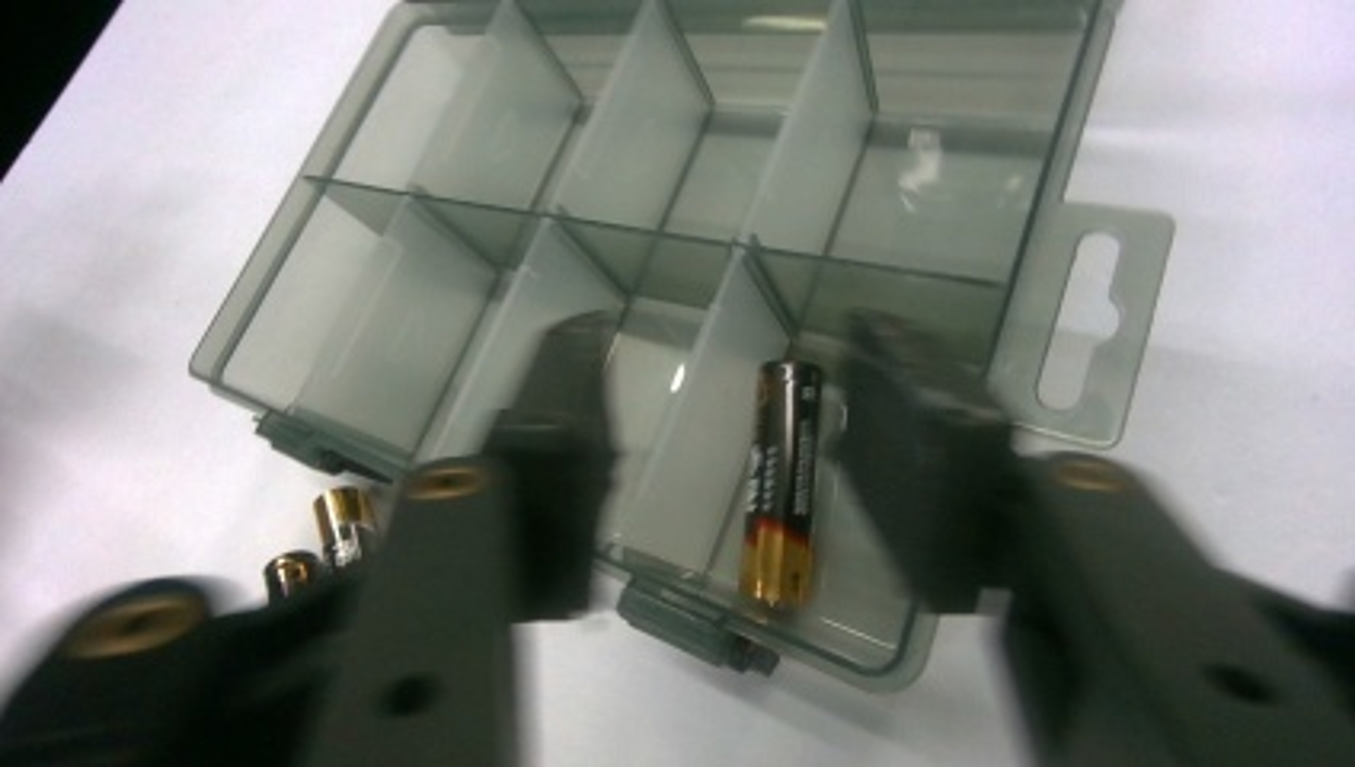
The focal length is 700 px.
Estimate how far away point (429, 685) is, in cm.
5.1
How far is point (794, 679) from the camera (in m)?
0.141
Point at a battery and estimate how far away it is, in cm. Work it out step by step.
Location: (778, 503)
Opposite edges: (774, 605), (788, 363)
Apparent span = √((788 − 774)² + (605 − 363)²) = 242 px
Physical span ≈ 5.0 cm
Distance = focal length × physical span ÷ apparent span = 700 × 5.0 ÷ 242 = 14.5 cm
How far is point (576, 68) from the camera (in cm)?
21.3
